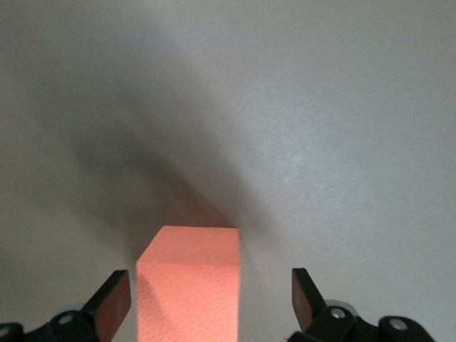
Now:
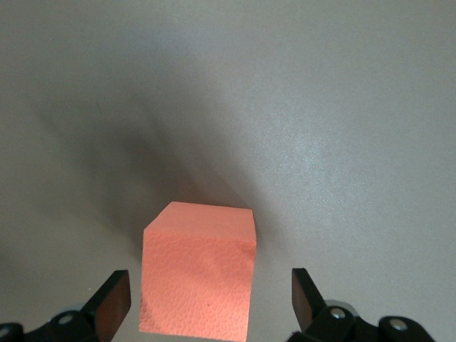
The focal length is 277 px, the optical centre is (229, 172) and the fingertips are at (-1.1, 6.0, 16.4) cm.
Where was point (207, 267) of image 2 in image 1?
[196, 292]
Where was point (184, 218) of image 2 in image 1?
[174, 245]
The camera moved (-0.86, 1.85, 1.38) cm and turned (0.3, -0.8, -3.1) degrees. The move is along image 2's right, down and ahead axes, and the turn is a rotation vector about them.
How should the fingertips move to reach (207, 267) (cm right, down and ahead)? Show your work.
In image 1: (196, 292)
Lens distortion: small
Without the rotation = (196, 292) rotated by (-0.3, 0.8, 3.1) degrees = (193, 292)
Parallax in y = 292 - 267 = 25 px
Pixels from centre = 292 - 172 = 120 px
Depth = (focal length · move down - pixels from centre · move ahead) / parallax = (277 · 1.85 - 120 · 1.38) / 25 = (512.45 - 165.6) / 25 = 346.85 / 25 = 13.9 cm
Right of the camera = (x - centre x) · depth / focal length = (207 - 229) · 13.9 / 277 = -1.1 cm
Down from the camera = (y - centre y) · depth / focal length = (267 - 172) · 13.9 / 277 = 4.8 cm
Offset = (right, down, depth) - fingertips = (-1.1, 4.8, 13.9) - (-1.1, 6.0, 16.4) = (0.0, -1.2, -2.5) cm
Between the fingers? maybe
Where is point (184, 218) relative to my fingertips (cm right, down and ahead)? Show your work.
In image 1: (174, 245)
Lens distortion: small
Without the rotation = (174, 245) rotated by (-0.3, 0.8, 3.1) degrees = (174, 243)
Parallax in y = 243 - 218 = 25 px
Pixels from centre = 243 - 172 = 71 px
Depth = (focal length · move down - pixels from centre · move ahead) / parallax = (277 · 1.85 - 71 · 1.38) / 25 = (512.45 - 97.98) / 25 = 414.47 / 25 = 16.6 cm
Right of the camera = (x - centre x) · depth / focal length = (184 - 229) · 16.6 / 277 = -2.7 cm
Down from the camera = (y - centre y) · depth / focal length = (218 - 172) · 16.6 / 277 = 2.8 cm
Offset = (right, down, depth) - fingertips = (-2.7, 2.8, 16.6) - (-1.1, 6.0, 16.4) = (-1.6, -3.2, 0.2) cm
Between the fingers? no
